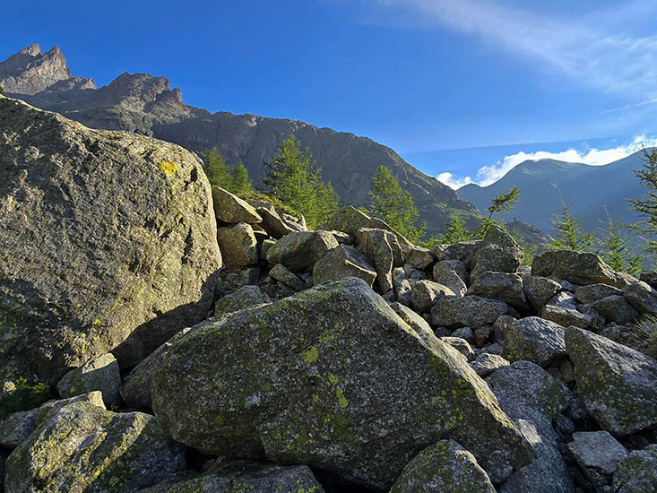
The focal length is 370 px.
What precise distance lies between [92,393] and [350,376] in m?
4.94

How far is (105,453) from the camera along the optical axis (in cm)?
538

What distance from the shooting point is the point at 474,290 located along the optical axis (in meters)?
10.8

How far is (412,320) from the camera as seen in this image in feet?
23.5

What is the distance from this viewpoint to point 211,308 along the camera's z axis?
35.2 ft

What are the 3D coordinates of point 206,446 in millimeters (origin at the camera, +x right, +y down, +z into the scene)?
(-1755, 2895, 5368)

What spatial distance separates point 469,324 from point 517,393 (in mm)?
3412

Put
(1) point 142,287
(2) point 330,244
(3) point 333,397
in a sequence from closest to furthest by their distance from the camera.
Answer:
(3) point 333,397 < (1) point 142,287 < (2) point 330,244

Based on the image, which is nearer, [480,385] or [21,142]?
[480,385]

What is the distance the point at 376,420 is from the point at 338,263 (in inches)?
266

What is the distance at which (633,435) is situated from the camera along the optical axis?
5.55 meters

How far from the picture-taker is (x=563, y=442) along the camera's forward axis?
18.7 feet

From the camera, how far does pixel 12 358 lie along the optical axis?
760 cm

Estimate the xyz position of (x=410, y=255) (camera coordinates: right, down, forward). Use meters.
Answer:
(3.20, 0.36, 14.18)

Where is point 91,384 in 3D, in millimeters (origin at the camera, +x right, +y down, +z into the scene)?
(-4589, 2689, 7253)

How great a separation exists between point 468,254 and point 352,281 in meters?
9.45

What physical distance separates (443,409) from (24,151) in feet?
37.5

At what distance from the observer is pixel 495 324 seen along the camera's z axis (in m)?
9.48

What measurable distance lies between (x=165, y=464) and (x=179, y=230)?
21.2 ft

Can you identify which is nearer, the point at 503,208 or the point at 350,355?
the point at 350,355

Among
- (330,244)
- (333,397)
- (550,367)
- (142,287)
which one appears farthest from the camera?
(330,244)

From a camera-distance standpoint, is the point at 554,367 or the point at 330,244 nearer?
the point at 554,367

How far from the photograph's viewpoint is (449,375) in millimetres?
4993
